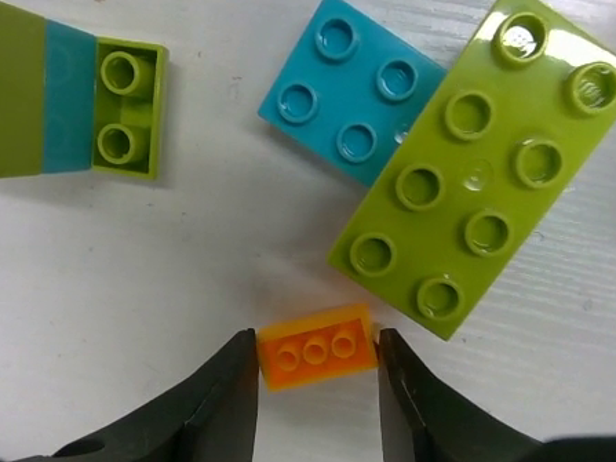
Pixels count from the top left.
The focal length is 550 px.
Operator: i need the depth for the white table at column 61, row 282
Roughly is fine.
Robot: The z-distance from the camera to the white table at column 61, row 282 is 166 mm.
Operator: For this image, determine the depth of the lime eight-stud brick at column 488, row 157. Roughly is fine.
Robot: The estimated depth of the lime eight-stud brick at column 488, row 157 from the camera is 104 mm.
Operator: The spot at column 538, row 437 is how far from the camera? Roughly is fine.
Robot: From where the picture was taken, the spot at column 538, row 437 is about 151 mm away.
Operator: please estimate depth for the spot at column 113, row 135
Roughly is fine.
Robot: Measured from the camera, the spot at column 113, row 135 is 134 mm away.
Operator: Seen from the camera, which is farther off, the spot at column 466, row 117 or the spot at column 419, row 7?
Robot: Of the spot at column 466, row 117 and the spot at column 419, row 7, the more remote from the camera is the spot at column 419, row 7.
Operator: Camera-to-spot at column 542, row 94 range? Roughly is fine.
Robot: Looking through the camera, the spot at column 542, row 94 is about 101 mm away.
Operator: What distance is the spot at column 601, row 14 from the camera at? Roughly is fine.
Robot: Along the camera's viewing axis, the spot at column 601, row 14 is 132 mm out.
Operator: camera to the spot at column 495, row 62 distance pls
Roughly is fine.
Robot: The spot at column 495, row 62 is at a depth of 101 mm.
